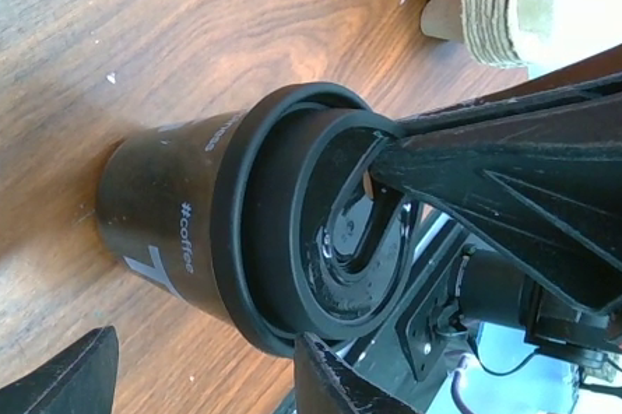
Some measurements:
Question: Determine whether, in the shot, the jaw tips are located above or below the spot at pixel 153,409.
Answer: above

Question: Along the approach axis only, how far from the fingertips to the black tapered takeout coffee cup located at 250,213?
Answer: 2.9 cm

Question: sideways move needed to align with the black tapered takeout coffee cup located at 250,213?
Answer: right 1.3 cm

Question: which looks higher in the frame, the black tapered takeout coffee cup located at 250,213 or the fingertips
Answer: the black tapered takeout coffee cup located at 250,213

